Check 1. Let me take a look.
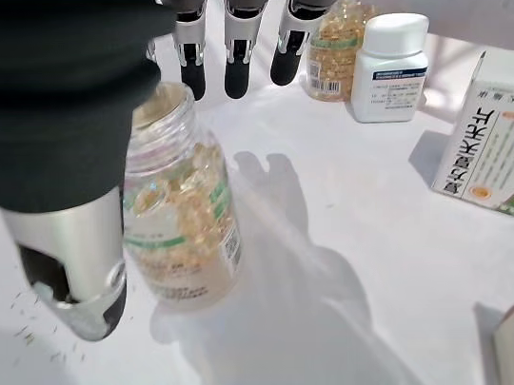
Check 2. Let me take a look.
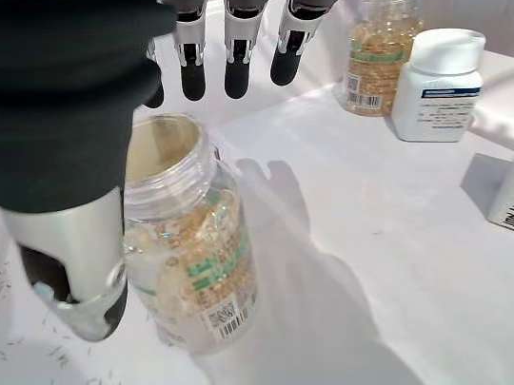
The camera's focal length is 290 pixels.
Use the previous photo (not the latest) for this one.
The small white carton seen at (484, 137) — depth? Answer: 134 mm.
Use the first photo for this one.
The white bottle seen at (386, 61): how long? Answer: 74 mm.
